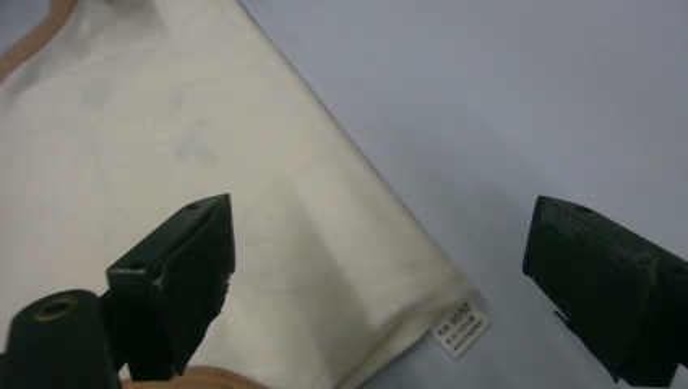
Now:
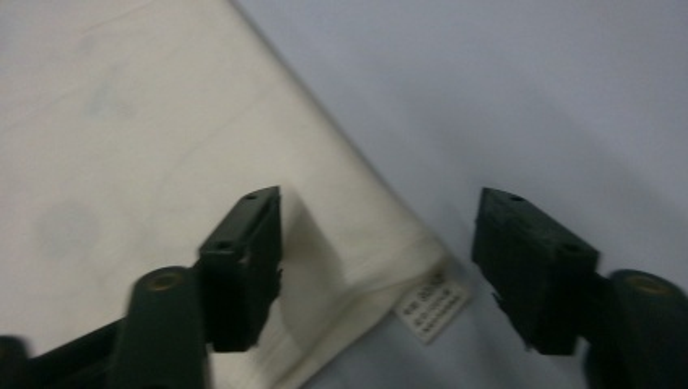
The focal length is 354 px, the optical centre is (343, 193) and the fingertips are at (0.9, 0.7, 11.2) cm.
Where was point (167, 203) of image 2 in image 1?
[246, 236]
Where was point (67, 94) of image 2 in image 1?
[162, 141]
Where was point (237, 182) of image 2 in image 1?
[304, 223]
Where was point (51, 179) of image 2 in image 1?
[149, 211]
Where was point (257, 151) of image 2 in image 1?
[320, 198]
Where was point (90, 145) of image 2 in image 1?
[181, 184]
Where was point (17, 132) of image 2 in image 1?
[121, 170]
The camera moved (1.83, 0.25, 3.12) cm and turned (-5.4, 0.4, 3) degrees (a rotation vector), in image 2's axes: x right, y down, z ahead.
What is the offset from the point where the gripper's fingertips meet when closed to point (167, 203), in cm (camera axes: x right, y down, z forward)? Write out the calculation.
In image 1: (246, 236)
Lens distortion: small
Corrected for the turn = (246, 236) rotated by (5.4, -0.4, -3) degrees = (246, 208)
Parallax in x = 246 - 167 = 79 px
Pixels from centre = 246 - 343 = -97 px
Depth = (focal length × move right - pixels from centre × move ahead) / parallax = (354 × 1.83 - (-97) × 3.12) / 79 = (647.82 - (-302.64)) / 79 = 950.46 / 79 = 12.0 cm
Right of the camera = (x - centre x) × depth / focal length = (167 - 343) × 12.0 / 354 = -6.0 cm
Down from the camera = (y - centre y) × depth / focal length = (203 - 193) × 12.0 / 354 = 0.3 cm
From the fingertips = (right, down, depth) - fingertips = (-6.0, 0.3, 12.0) - (0.9, 0.7, 11.2) = (-6.9, -0.4, 0.8) cm
Between the fingers? no
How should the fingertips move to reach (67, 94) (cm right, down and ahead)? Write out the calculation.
In image 1: (162, 141)
Lens distortion: small
Corrected for the turn = (162, 141) rotated by (5.4, -0.4, -3) degrees = (152, 116)
Parallax in x = 152 - 67 = 85 px
Pixels from centre = 152 - 343 = -191 px
Depth = (focal length × move right - pixels from centre × move ahead) / parallax = (354 × 1.83 - (-191) × 3.12) / 85 = (647.82 - (-595.92)) / 85 = 1243.74 / 85 = 14.6 cm
Right of the camera = (x - centre x) × depth / focal length = (67 - 343) × 14.6 / 354 = -11.4 cm
Down from the camera = (y - centre y) × depth / focal length = (94 - 193) × 14.6 / 354 = -4.1 cm
From the fingertips = (right, down, depth) - fingertips = (-11.4, -4.1, 14.6) - (0.9, 0.7, 11.2) = (-12.3, -4.8, 3.4) cm
Between the fingers? no
